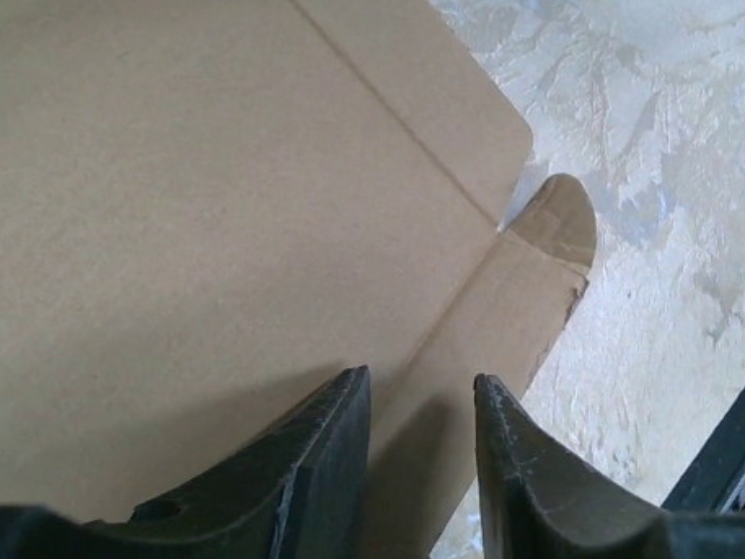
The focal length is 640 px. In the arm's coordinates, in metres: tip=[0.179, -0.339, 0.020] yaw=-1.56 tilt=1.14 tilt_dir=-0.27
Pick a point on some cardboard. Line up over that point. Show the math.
Cardboard: pixel (222, 165)
Spot straight below the gripper: (393, 391)
Offset right in the image ~ -0.045 m
Offset up in the image ~ 0.049 m
Image right, in the arm's axes = (cos(yaw), sin(yaw)) = (cos(-1.56), sin(-1.56)) = (0.011, -1.000)
Image up, in the arm's axes = (-sin(yaw), cos(yaw)) = (1.000, 0.011)
Move = offset right * image right + offset up * image up = -0.045 * (0.011, -1.000) + 0.049 * (1.000, 0.011) = (0.049, 0.046) m
Goal = tip + move = (0.179, -0.339) + (0.049, 0.046) = (0.228, -0.293) m
Distance to move = sqrt(0.049**2 + 0.046**2) = 0.067 m
Lined up to begin with (within 0.02 m)? 0.067 >= 0.02, so no
